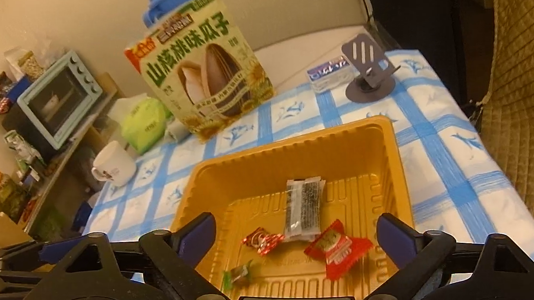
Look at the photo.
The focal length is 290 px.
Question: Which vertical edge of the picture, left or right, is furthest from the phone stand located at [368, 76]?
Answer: left

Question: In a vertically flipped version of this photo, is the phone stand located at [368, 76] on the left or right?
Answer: right

